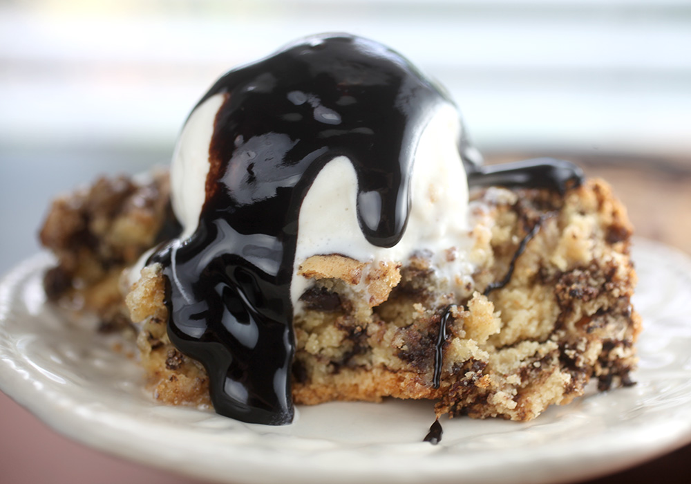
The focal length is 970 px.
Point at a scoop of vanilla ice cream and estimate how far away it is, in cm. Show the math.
Location: (341, 200)
Edge pixels: (171, 177), (467, 214)
Apparent size = sqrt((467 - 171)**2 + (214 - 177)**2) = 298 px
True size ~ 5.2 cm
Depth = focal length * true size / apparent size = 970 * 5.2 / 298 = 16.9 cm
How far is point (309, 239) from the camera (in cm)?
16.3
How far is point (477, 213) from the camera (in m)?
0.176
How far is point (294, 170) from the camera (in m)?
0.161
